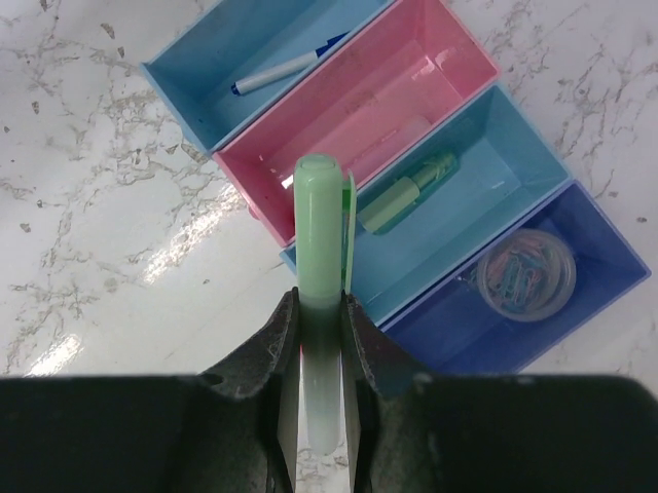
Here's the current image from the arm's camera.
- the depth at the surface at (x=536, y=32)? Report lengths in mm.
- 299 millimetres.
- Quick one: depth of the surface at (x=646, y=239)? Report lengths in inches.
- 11.8 inches.
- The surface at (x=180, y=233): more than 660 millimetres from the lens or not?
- No.
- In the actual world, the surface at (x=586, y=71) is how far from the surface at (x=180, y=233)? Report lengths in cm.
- 34.0 centimetres.
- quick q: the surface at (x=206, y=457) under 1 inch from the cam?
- No.
